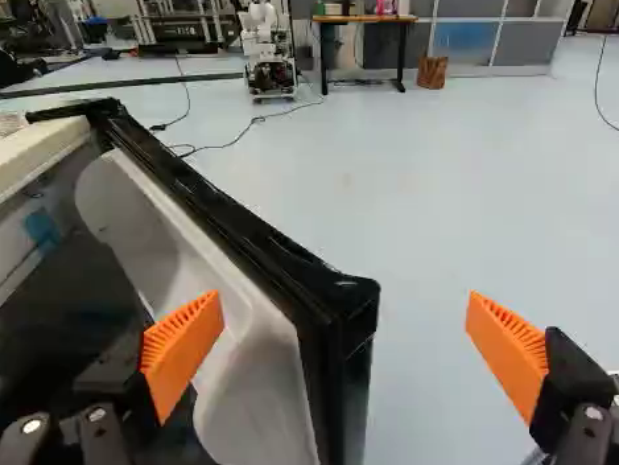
The 3D distance between point (x=437, y=260) and point (x=335, y=164) comes to 1.08 m.
The 3D distance between point (x=520, y=136) and point (x=27, y=456) comes to 3.00 m.
The 3D distance between point (x=490, y=262) and point (x=222, y=153) comes to 1.94 m.
Comparing point (x=442, y=41) with point (x=335, y=164), the nearer to the camera is point (x=335, y=164).
Of the pair point (x=437, y=260) and point (x=222, y=153), the one farther out is point (x=222, y=153).
